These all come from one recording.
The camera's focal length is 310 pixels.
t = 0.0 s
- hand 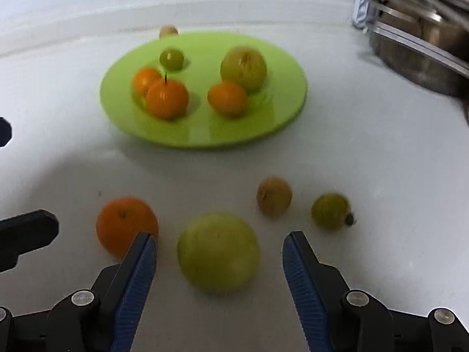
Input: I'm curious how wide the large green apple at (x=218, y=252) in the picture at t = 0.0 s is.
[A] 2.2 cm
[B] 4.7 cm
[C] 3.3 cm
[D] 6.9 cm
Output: B
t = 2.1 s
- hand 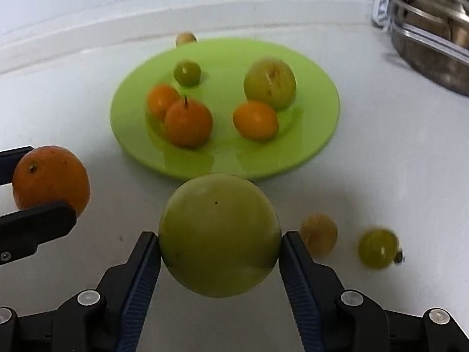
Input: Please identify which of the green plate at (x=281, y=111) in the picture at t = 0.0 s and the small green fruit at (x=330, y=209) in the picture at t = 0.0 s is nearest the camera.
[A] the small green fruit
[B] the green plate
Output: A
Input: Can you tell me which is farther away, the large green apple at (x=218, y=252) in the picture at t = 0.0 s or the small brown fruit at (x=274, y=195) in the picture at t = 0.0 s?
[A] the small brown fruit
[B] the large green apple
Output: A
